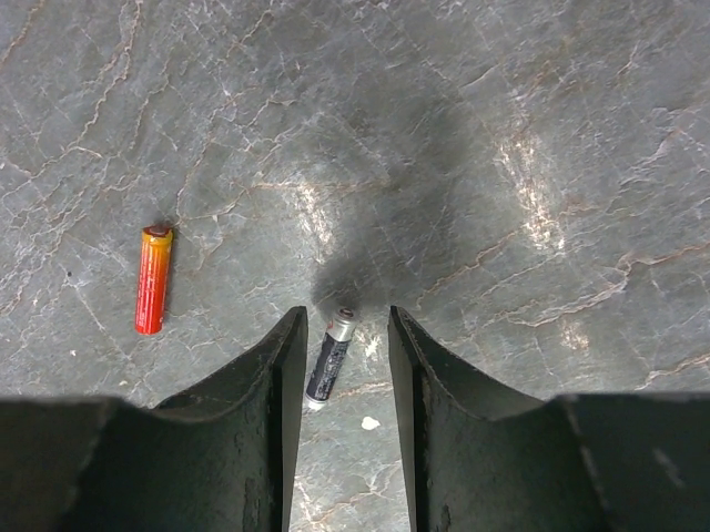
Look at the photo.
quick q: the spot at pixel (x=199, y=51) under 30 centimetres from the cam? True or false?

true

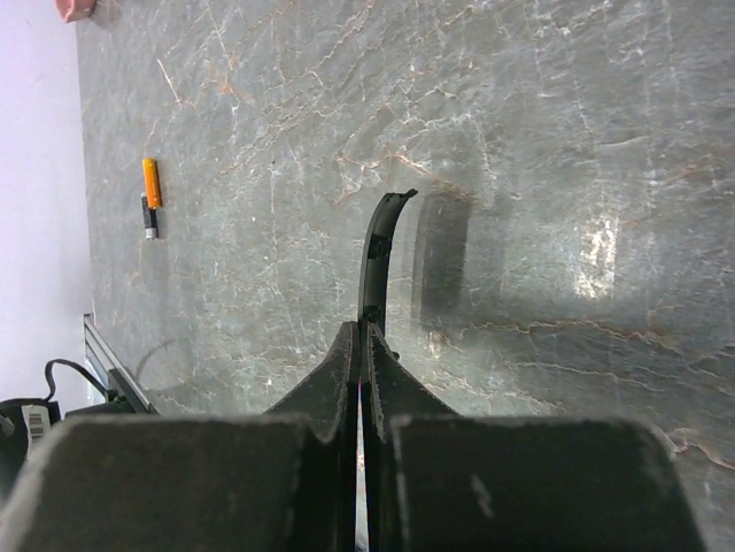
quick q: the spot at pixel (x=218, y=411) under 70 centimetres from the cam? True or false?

true

